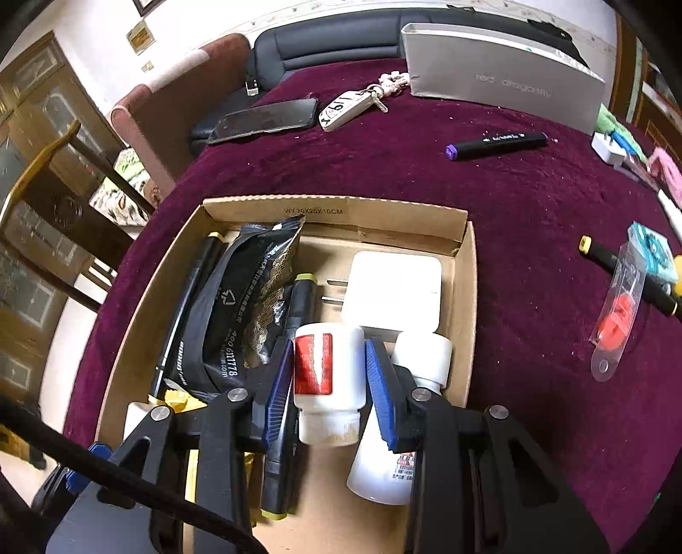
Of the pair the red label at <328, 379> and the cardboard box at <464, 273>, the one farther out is the cardboard box.
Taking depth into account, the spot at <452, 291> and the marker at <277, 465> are 13.6 centimetres apart.
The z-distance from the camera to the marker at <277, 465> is 10.4 centimetres.
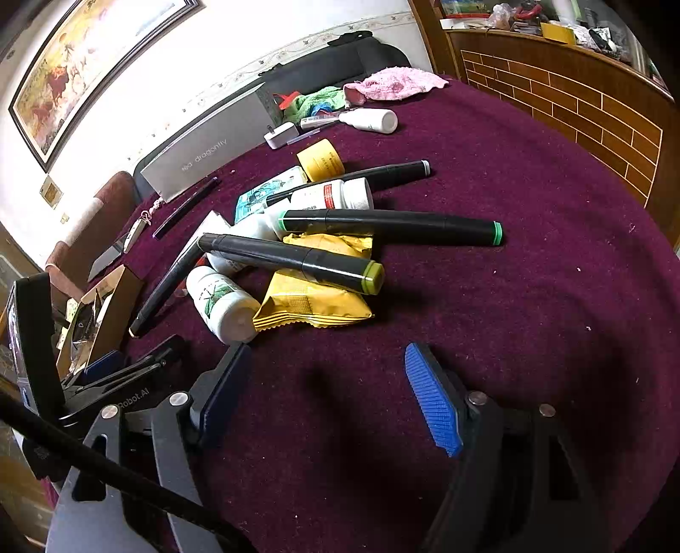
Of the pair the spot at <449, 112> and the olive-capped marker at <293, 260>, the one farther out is the spot at <449, 112>.
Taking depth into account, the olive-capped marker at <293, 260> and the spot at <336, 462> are 10.0 centimetres apart.
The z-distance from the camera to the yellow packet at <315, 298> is 12.9 centimetres.
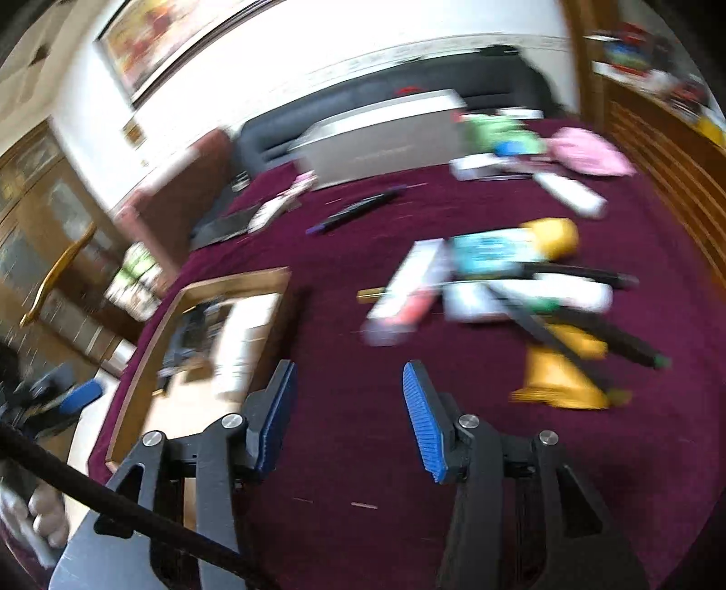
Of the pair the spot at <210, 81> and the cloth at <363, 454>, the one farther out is the spot at <210, 81>.
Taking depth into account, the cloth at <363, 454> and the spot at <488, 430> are 14.6 centimetres apart.
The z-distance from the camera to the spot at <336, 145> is 41.3 centimetres.
